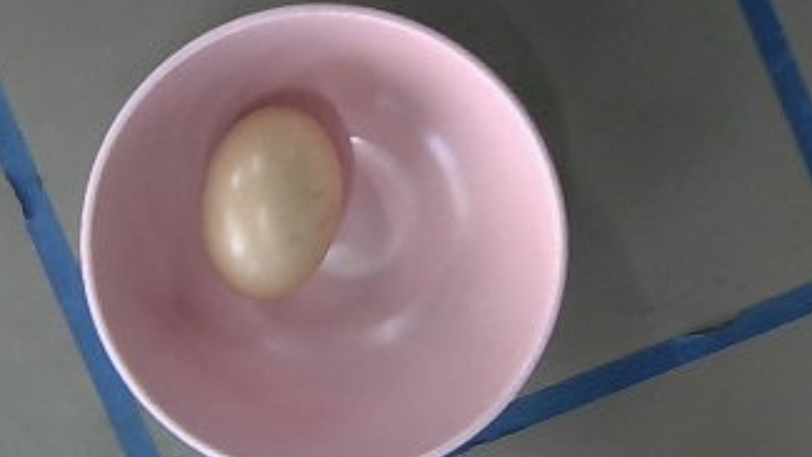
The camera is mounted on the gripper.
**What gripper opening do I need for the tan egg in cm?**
4.4 centimetres

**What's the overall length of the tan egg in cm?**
6.2 centimetres

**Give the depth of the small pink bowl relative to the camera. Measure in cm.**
35.3 centimetres

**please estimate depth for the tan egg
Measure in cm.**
34.9 centimetres

